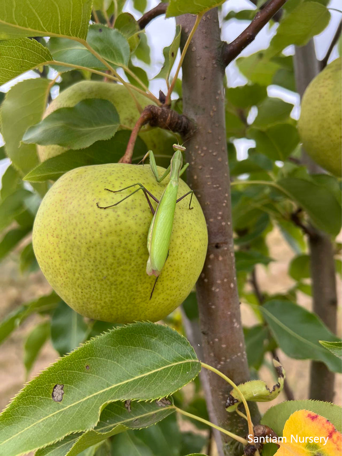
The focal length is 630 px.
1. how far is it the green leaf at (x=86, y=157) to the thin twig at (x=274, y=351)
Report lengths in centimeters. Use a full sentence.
A straight line from the green leaf at (x=86, y=157) to the thin twig at (x=274, y=351) would be 30.6 centimeters long.
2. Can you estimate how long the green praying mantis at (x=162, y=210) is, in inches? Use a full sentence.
Physically, the green praying mantis at (x=162, y=210) is about 2.6 inches in length.
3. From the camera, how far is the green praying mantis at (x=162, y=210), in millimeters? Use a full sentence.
The estimated depth of the green praying mantis at (x=162, y=210) from the camera is 272 millimeters.
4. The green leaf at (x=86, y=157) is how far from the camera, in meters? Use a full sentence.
The camera sees the green leaf at (x=86, y=157) at a depth of 0.329 meters.
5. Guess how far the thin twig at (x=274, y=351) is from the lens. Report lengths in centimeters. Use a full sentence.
The camera is separated from the thin twig at (x=274, y=351) by 56.0 centimeters.
